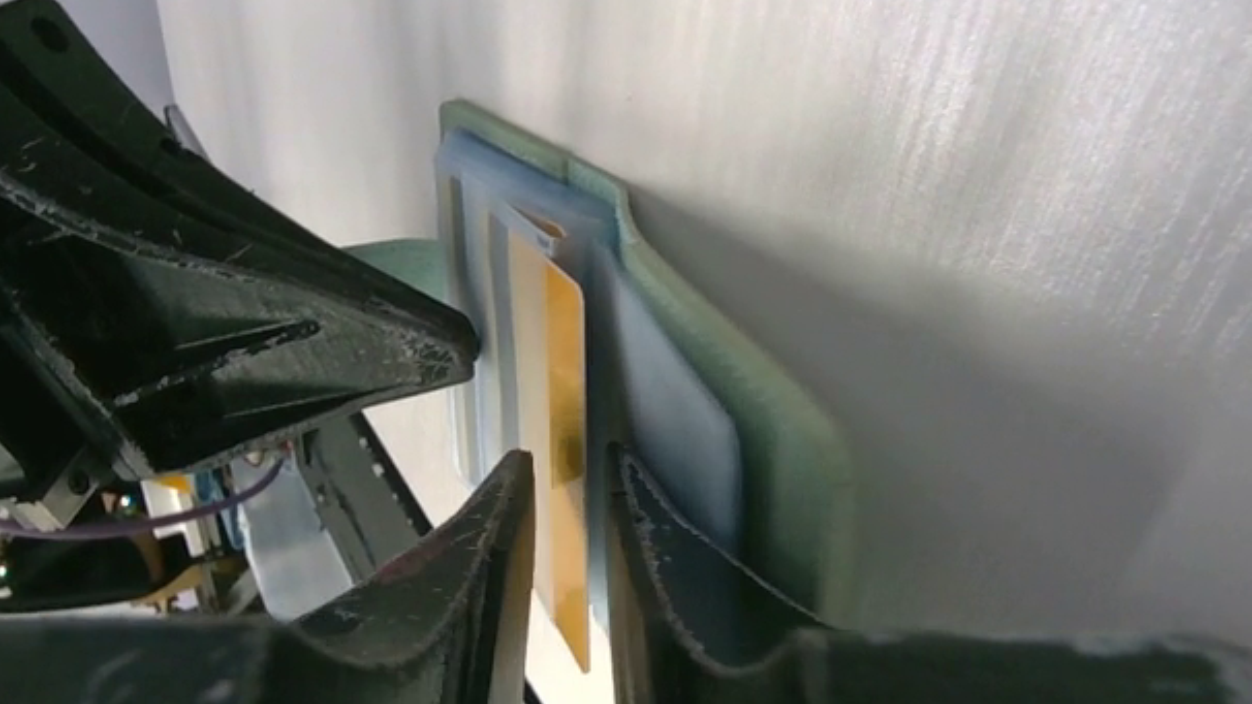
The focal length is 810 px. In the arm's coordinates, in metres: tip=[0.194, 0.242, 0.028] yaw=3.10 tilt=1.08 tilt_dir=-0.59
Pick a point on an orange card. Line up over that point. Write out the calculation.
Orange card: at (546, 372)
Where the gripper would land: (584, 461)
Error right in the image ≈ -0.015 m
Error up in the image ≈ 0.012 m
Image right, in the arm's axes = (cos(yaw), sin(yaw)) = (cos(3.10), sin(3.10)) = (-0.999, 0.042)
Image up, in the arm's axes = (-sin(yaw), cos(yaw)) = (-0.042, -0.999)
Move = error right * image right + error up * image up = -0.015 * (-0.999, 0.042) + 0.012 * (-0.042, -0.999) = (0.014, -0.013) m
Goal = tip + move = (0.194, 0.242) + (0.014, -0.013) = (0.208, 0.229) m
Length of the move = sqrt(0.014^2 + (-0.013)^2) = 0.019 m
Already lined up (within 0.02 m)? 0.019 < 0.02, so yes
